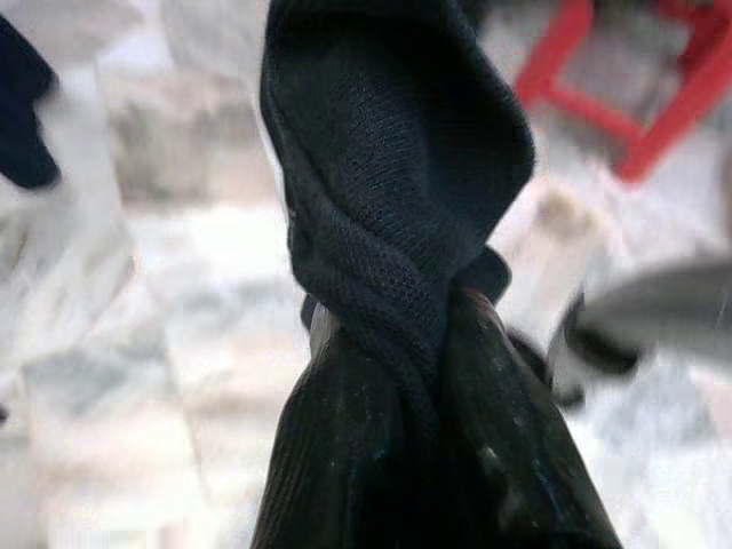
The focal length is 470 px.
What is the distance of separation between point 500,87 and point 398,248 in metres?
0.03

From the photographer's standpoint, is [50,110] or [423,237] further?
[50,110]

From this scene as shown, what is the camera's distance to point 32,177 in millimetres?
872

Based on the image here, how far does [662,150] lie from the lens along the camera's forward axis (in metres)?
0.82

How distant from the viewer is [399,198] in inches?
2.84

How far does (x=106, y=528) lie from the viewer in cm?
74.6

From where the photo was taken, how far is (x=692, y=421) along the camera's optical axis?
0.80 metres

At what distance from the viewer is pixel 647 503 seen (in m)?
0.76

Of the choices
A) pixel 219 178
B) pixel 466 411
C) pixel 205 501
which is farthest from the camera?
pixel 219 178

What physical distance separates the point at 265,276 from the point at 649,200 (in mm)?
766

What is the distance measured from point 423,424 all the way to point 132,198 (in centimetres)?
97.9

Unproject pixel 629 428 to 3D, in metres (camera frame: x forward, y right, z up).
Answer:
(0.793, 0.447, -0.269)

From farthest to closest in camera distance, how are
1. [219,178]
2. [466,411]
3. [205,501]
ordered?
[219,178] > [205,501] > [466,411]

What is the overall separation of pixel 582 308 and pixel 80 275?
2.814 ft

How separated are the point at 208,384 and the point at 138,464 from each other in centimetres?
17.0

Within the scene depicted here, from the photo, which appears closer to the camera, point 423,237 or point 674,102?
point 423,237

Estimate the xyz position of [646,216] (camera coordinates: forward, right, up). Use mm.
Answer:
(905, 543, 112)

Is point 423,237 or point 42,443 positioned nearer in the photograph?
point 423,237

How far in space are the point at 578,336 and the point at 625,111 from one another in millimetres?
718

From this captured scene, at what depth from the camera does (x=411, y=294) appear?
0.07 meters

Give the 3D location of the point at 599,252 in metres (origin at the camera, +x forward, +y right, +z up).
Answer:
(0.888, 0.441, 0.041)

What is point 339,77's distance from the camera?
76mm

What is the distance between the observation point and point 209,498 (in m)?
0.76
